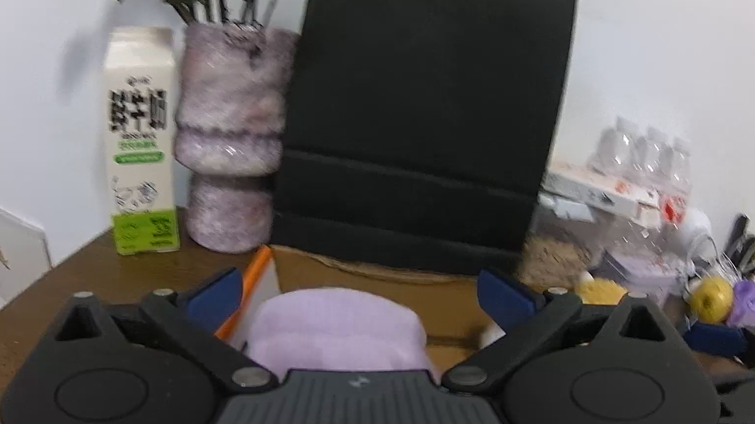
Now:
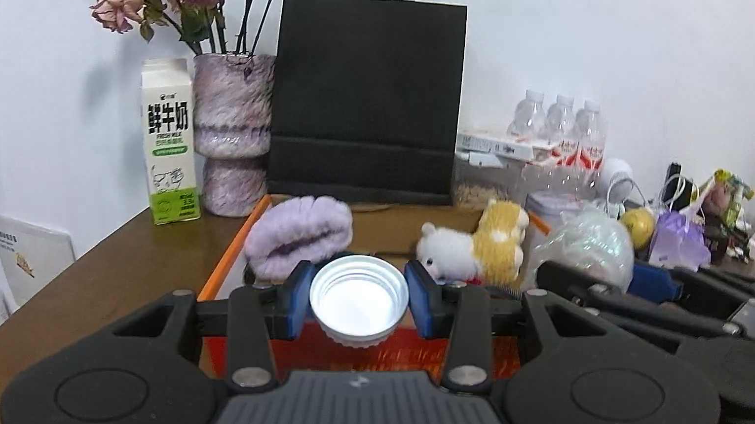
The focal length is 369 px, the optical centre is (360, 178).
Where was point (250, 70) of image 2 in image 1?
[260, 51]
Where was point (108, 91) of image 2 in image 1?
[88, 67]
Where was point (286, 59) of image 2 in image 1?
[313, 40]
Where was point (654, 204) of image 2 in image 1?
[723, 264]
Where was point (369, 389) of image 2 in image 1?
on the gripper
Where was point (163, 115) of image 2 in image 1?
[131, 107]
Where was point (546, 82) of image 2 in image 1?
[636, 108]
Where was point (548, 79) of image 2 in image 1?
[638, 105]
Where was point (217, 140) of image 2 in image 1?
[205, 148]
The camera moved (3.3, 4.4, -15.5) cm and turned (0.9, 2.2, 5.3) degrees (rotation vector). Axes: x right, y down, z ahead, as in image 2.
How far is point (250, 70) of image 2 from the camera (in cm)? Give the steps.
Match in image 1: (260, 51)
Lens distortion: too large to triangulate
Estimated depth ≈ 46.2 cm
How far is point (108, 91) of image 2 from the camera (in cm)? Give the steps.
Match in image 1: (88, 67)
Lens distortion: too large to triangulate
Estimated depth ≈ 59.1 cm
